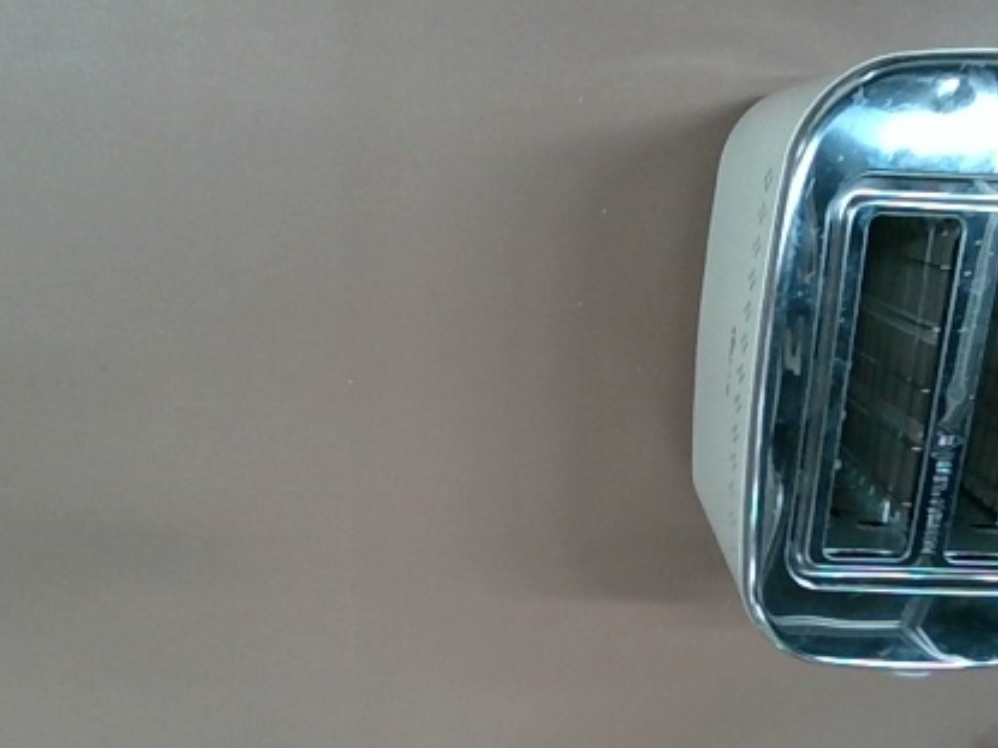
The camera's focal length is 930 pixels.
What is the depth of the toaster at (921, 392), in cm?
36.7
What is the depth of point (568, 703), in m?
0.618
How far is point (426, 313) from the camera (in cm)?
53.2
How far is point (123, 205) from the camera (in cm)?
51.0
